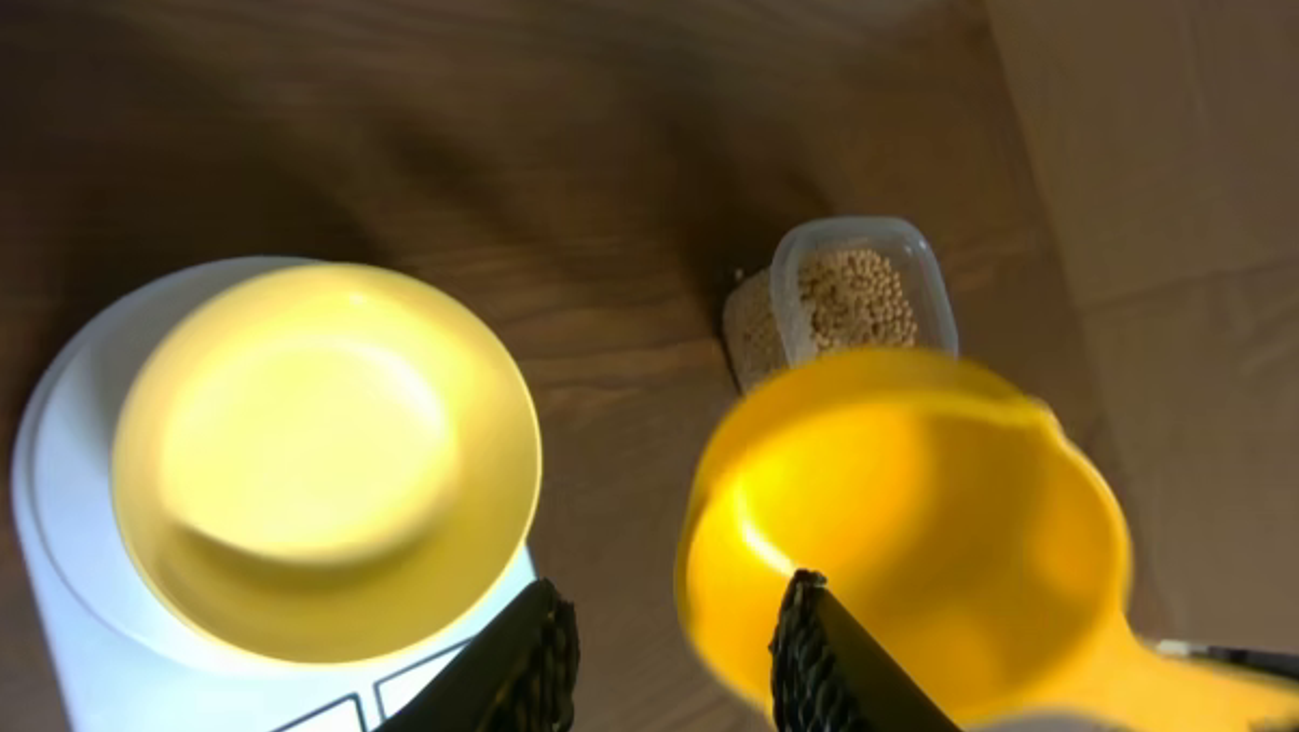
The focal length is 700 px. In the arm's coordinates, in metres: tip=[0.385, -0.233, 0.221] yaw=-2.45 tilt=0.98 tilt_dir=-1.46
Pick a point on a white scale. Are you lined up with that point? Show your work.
White scale: pixel (175, 702)
Spot straight below the gripper: (338, 610)
Error right in the image ≈ -0.034 m
Error up in the image ≈ -0.028 m
Image right, in the arm's axes = (cos(yaw), sin(yaw)) = (cos(-2.45), sin(-2.45)) = (-0.770, -0.638)
Image up, in the arm's axes = (-sin(yaw), cos(yaw)) = (0.638, -0.770)
Move = error right * image right + error up * image up = -0.034 * (-0.770, -0.638) + (-0.028) * (0.638, -0.770) = (0.008, 0.043) m
Goal = tip + move = (0.385, -0.233) + (0.008, 0.043) = (0.393, -0.190) m
Distance to move = sqrt(0.008^2 + 0.043^2) = 0.044 m
Lined up (within 0.02 m)? 0.044 >= 0.02, so no
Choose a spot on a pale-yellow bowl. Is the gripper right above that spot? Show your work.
Pale-yellow bowl: pixel (324, 445)
Spot straight below the gripper: (338, 610)
Error right in the image ≈ -0.009 m
Error up in the image ≈ 0.054 m
Image right, in the arm's axes = (cos(yaw), sin(yaw)) = (cos(-2.45), sin(-2.45)) = (-0.770, -0.638)
Image up, in the arm's axes = (-sin(yaw), cos(yaw)) = (0.638, -0.770)
Move = error right * image right + error up * image up = -0.009 * (-0.770, -0.638) + 0.054 * (0.638, -0.770) = (0.041, -0.036) m
Goal = tip + move = (0.385, -0.233) + (0.041, -0.036) = (0.426, -0.269) m
Distance to move = sqrt(0.041^2 + (-0.036)^2) = 0.055 m
Lined up (within 0.02 m)? 0.055 >= 0.02, so no
